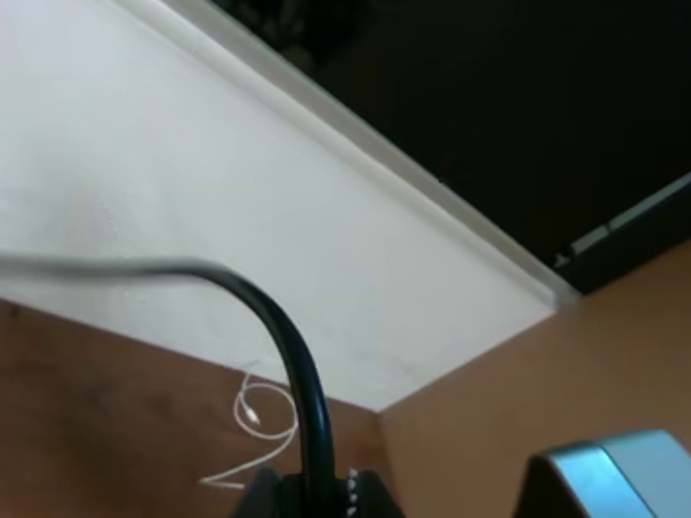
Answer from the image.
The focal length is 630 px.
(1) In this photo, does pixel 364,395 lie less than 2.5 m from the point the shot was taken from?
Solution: yes
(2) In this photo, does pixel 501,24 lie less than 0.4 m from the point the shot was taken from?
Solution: no
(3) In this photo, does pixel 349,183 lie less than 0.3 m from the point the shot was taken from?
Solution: no
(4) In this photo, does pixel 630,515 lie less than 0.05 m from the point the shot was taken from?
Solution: no
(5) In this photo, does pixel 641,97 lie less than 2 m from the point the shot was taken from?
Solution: yes
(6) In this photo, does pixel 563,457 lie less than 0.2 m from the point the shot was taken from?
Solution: yes
